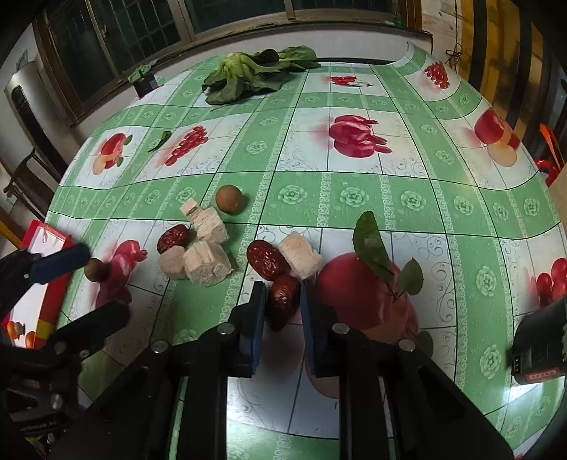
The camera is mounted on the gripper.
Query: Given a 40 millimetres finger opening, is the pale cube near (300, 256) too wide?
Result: No
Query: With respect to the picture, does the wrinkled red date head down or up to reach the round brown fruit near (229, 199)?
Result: up
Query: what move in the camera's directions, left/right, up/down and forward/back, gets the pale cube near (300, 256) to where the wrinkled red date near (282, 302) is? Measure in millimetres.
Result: left by 10, down by 23 and back by 11
